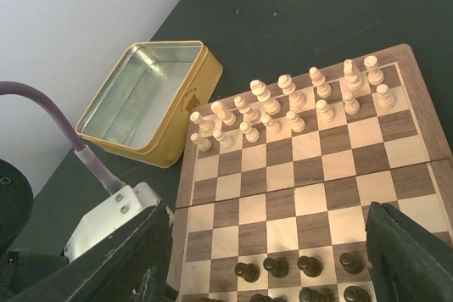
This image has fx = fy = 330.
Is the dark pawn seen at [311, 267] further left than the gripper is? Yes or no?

no

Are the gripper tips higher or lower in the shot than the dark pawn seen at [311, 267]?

higher

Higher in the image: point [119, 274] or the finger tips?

the finger tips

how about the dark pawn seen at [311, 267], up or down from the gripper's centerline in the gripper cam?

down

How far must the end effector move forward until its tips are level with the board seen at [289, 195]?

roughly 18.5 centimeters

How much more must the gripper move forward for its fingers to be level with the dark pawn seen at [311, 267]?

roughly 11.3 centimeters

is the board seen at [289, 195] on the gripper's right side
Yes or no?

yes

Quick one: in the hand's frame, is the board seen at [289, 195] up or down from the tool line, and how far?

14.8 centimeters down

